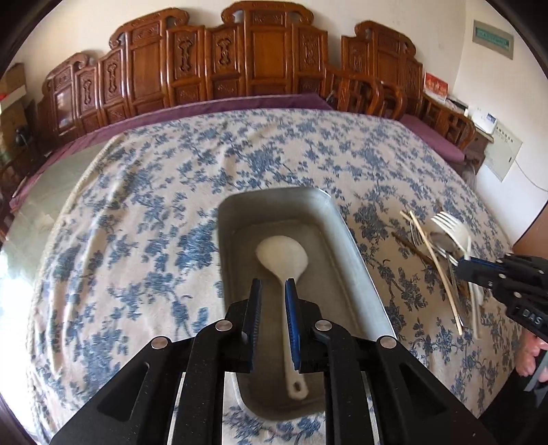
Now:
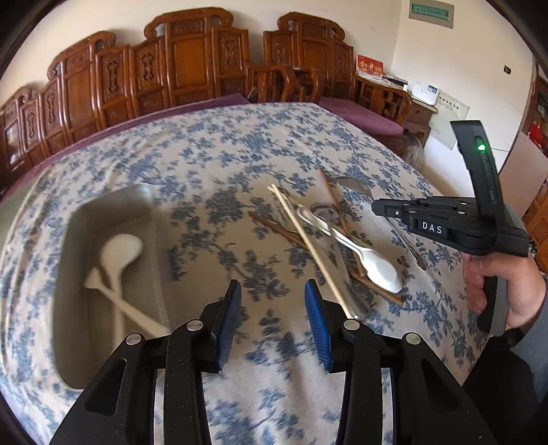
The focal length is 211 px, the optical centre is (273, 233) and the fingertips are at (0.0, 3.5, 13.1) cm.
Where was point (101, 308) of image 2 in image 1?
[263, 316]
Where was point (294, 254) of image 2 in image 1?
[427, 274]
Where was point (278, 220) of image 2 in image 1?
[413, 243]
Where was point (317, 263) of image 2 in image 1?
[442, 283]
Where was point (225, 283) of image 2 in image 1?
[388, 295]
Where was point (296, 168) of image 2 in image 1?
[412, 195]
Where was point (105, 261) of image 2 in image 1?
[270, 265]
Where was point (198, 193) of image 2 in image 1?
[344, 204]
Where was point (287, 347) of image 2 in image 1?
[427, 346]
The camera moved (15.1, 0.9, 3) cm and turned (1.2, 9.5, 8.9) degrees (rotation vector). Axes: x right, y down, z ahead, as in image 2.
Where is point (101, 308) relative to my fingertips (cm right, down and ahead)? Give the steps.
Match in image 1: (263, 316)
Lens distortion: too large to triangulate
Depth by eye ≈ 15.6 cm
Right of the camera ≈ -18.2 cm
Down from the camera ≈ 7.9 cm
From the fingertips = (right, down, depth) - fingertips = (-18.2, 7.9, 15.6) - (0.0, 3.5, 13.1) = (-18.2, 4.4, 2.5) cm
Between the fingers? no
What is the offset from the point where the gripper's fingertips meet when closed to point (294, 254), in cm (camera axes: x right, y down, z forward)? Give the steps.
Match in image 1: (427, 274)
Lens distortion: too large to triangulate
Depth by eye ≈ 22.5 cm
Right of the camera = (x - centre x) · depth / focal length = (294 - 273) · 22.5 / 211 = 2.2 cm
Down from the camera = (y - centre y) · depth / focal length = (254 - 233) · 22.5 / 211 = 2.2 cm
From the fingertips = (right, down, depth) - fingertips = (2.2, 2.2, 22.5) - (0.0, 3.5, 13.1) = (2.2, -1.3, 9.4) cm
Between the fingers? no
